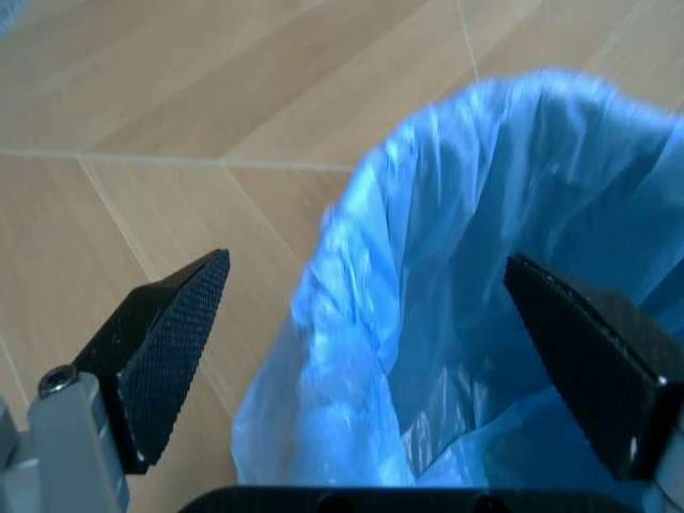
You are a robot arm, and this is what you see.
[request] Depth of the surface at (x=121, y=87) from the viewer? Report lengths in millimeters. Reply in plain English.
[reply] The z-distance from the camera to the surface at (x=121, y=87) is 516 mm.
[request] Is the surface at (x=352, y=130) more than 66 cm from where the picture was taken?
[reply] Nope
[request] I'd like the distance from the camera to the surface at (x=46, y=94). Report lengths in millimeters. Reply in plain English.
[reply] In this image, the depth of the surface at (x=46, y=94) is roughly 504 mm.
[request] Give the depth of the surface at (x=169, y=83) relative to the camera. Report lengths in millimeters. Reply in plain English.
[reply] The distance from the camera to the surface at (x=169, y=83) is 522 mm.
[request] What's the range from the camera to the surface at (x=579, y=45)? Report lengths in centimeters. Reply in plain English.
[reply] The camera is separated from the surface at (x=579, y=45) by 59 cm.
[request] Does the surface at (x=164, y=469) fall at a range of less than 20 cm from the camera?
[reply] Nope
